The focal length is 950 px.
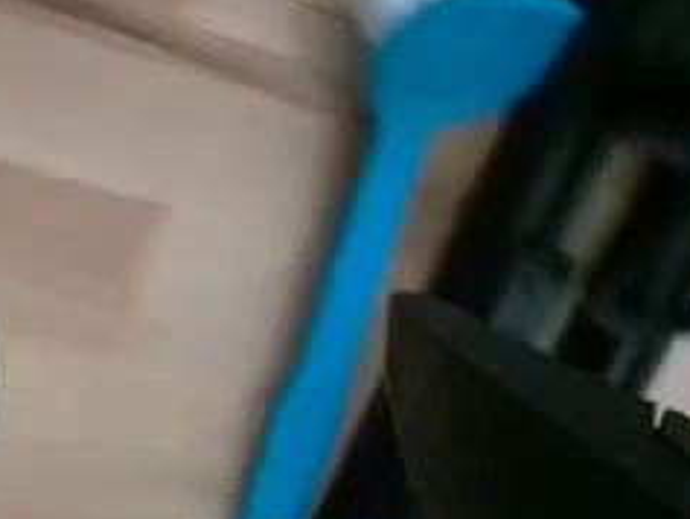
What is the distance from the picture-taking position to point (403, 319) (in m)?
0.107

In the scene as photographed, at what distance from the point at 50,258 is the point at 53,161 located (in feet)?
0.081

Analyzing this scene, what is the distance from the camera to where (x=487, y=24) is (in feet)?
0.710

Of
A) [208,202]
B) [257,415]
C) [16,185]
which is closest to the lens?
[16,185]

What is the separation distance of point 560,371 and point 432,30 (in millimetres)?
139

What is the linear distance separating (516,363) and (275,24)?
149mm

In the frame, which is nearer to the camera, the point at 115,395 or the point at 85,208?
the point at 85,208

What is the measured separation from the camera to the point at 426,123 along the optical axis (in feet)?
0.781

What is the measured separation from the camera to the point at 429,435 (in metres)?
0.101

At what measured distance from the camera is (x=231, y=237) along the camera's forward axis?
0.242m

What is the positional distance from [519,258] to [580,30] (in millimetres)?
59

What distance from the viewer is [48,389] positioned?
23.6cm

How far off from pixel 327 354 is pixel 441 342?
0.168 metres

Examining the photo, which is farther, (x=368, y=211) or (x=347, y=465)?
(x=347, y=465)

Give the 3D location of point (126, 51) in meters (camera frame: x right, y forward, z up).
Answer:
(-0.049, 0.208, 0.047)

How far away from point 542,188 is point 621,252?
38mm

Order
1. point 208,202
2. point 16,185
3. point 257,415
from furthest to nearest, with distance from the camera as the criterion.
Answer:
point 257,415 > point 208,202 > point 16,185

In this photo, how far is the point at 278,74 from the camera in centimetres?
22.8

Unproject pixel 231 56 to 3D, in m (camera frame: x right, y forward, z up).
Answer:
(-0.027, 0.221, 0.048)

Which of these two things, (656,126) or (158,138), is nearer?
(158,138)

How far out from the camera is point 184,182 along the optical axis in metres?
0.229

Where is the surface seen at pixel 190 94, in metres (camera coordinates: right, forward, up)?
(-0.036, 0.219, 0.039)

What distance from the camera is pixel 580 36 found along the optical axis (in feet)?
0.822
